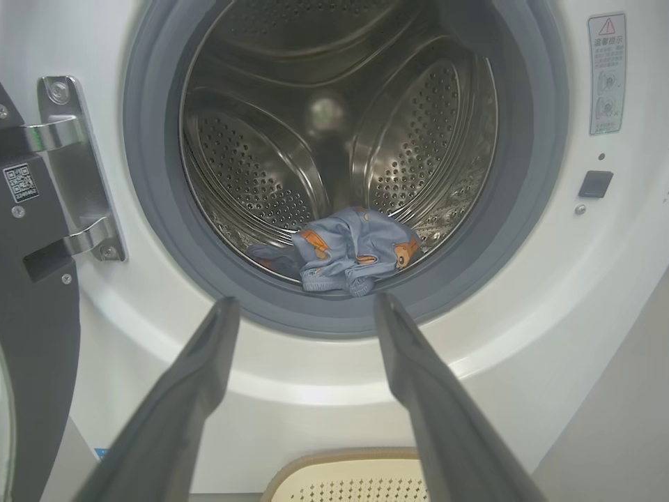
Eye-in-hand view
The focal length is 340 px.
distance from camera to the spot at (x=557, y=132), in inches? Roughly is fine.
Approximately 10 inches
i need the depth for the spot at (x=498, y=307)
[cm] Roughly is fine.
Approximately 34 centimeters
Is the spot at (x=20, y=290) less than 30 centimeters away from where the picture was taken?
Yes
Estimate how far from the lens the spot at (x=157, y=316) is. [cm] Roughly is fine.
Approximately 32 centimeters
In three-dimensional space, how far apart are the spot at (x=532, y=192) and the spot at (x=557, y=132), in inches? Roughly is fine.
Approximately 2 inches
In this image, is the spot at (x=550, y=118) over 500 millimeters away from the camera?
No
